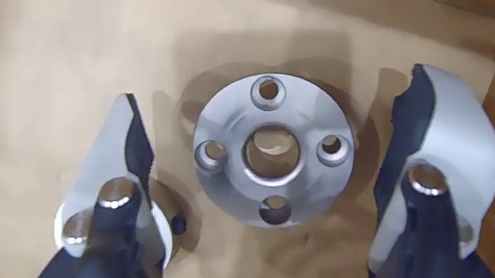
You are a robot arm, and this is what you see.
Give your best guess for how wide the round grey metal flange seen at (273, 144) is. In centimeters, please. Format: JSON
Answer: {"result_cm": 5.4}
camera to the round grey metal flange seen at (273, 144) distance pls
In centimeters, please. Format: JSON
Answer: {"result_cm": 13.5}
